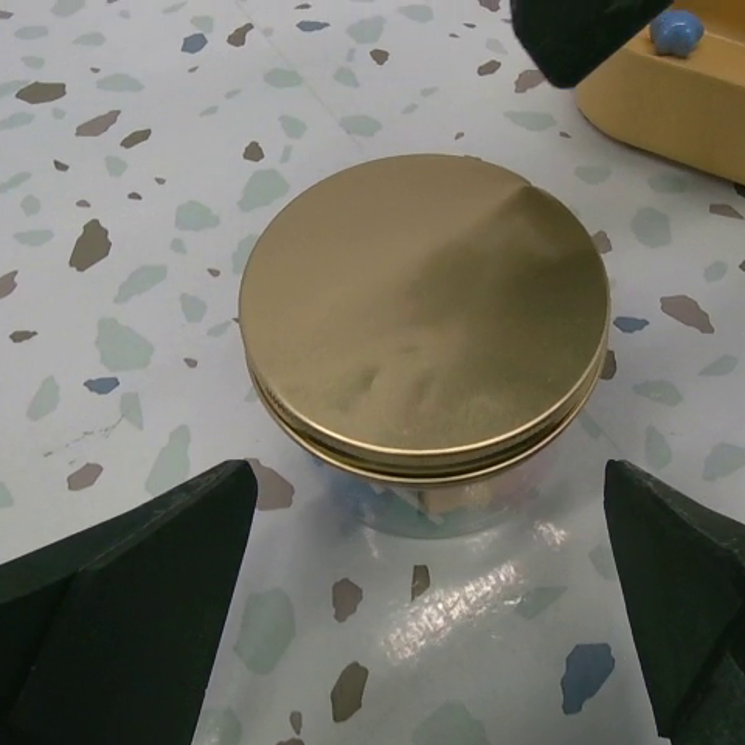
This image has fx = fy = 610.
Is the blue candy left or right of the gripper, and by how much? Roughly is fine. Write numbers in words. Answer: One hundred seven millimetres right
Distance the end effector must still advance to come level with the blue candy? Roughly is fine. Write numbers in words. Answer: Two hundred fourteen millimetres
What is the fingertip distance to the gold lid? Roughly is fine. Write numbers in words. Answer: Forty-four millimetres
